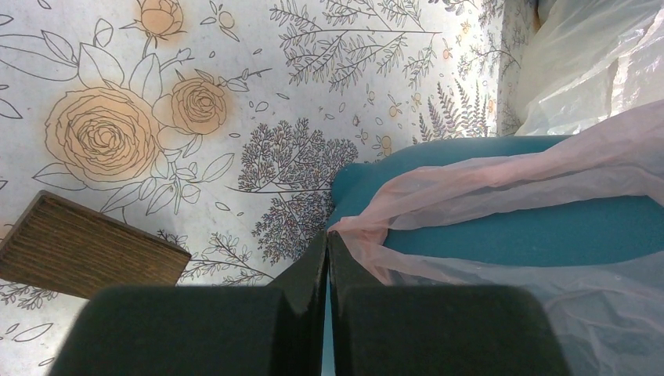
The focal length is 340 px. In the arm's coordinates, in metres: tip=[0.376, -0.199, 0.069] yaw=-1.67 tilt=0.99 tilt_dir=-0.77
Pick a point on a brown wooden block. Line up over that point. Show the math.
Brown wooden block: pixel (72, 252)
Where the gripper would land: (260, 213)
Error right in the picture ≈ -0.088 m
Error up in the picture ≈ 0.001 m
Picture right, in the arm's axes = (cos(yaw), sin(yaw)) = (cos(-1.67), sin(-1.67)) = (-0.099, -0.995)
Picture up, in the arm's axes = (-sin(yaw), cos(yaw)) = (0.995, -0.099)
Move = error right × picture right + error up × picture up = -0.088 × (-0.099, -0.995) + 0.001 × (0.995, -0.099) = (0.010, 0.087) m
New position = tip + move = (0.376, -0.199) + (0.010, 0.087) = (0.386, -0.112) m
Length of the move = √(0.010² + 0.087²) = 0.088 m
Lined up already (within 0.02 m)? 0.088 ≥ 0.02, so no
